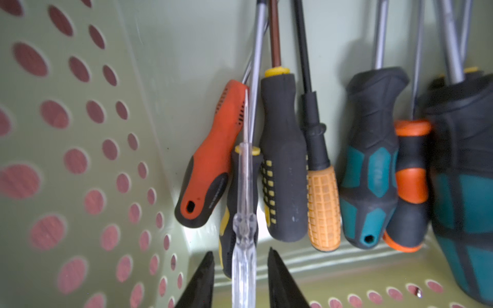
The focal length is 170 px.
**Question:** Tell me the actual length of the orange handle at pixel 209,165.
**Answer:** ~3.3 inches

